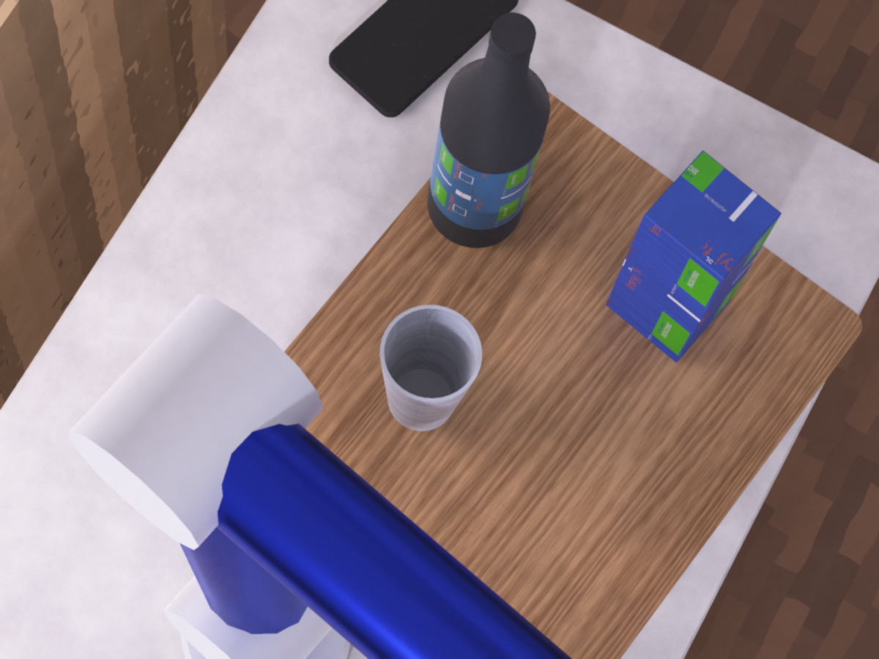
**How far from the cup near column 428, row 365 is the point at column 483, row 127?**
0.23 m

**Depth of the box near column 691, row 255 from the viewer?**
1.53 m

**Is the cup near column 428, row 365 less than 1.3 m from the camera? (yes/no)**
no

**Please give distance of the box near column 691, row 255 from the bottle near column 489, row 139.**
0.16 m

